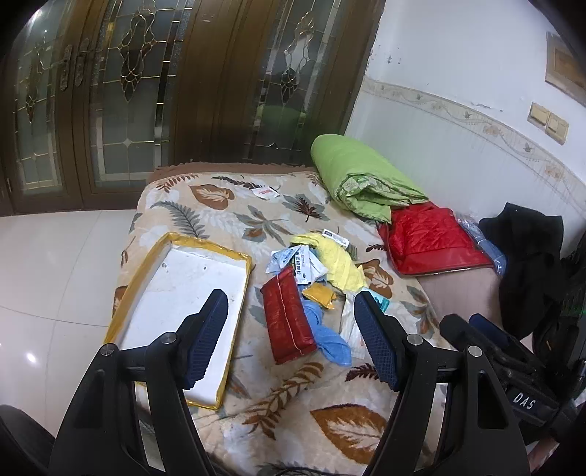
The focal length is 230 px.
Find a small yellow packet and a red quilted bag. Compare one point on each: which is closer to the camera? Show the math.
Small yellow packet: at (319, 294), depth ~ 41.8 cm
Red quilted bag: at (430, 234), depth ~ 53.9 cm
Comparison: 41.8 < 53.9
Answer: small yellow packet
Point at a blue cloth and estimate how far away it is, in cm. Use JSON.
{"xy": [327, 335], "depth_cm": 36.1}
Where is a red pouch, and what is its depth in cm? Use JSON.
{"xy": [289, 320], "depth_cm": 34.6}
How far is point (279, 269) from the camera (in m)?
0.482
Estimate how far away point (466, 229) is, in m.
0.489
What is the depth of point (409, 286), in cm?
54.6
